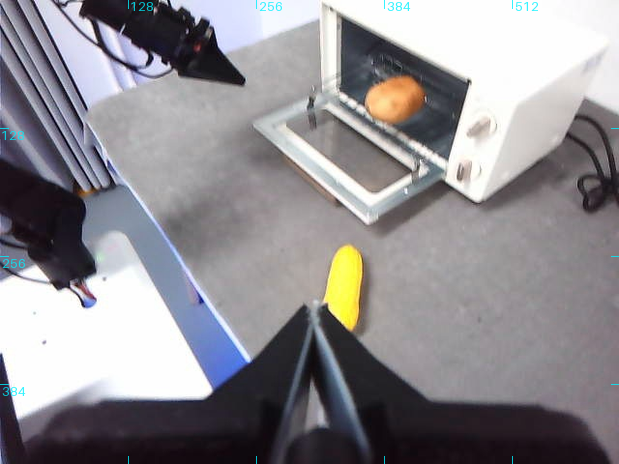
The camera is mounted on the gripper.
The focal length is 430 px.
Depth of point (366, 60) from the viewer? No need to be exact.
about 781mm
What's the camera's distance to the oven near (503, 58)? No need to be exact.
about 544mm
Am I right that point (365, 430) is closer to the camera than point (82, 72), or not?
yes
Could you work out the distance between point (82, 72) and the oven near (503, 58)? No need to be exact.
about 1335mm
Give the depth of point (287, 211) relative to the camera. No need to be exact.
about 668mm
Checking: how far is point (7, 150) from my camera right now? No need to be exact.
about 1423mm
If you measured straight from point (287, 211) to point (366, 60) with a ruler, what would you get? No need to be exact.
about 325mm
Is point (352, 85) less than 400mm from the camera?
no
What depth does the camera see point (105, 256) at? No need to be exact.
about 615mm
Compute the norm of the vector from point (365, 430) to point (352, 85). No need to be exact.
about 779mm
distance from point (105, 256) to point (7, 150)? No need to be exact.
about 1118mm
